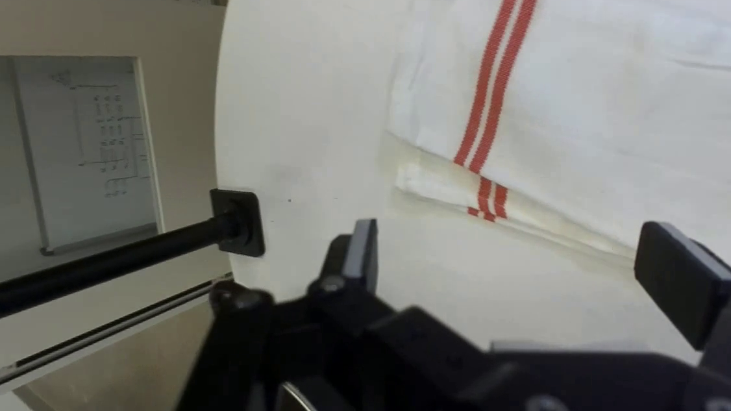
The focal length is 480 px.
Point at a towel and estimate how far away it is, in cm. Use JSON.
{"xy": [624, 113], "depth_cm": 30.6}
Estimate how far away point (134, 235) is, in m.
1.320
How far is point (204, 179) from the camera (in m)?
1.347
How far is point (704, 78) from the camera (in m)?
0.279
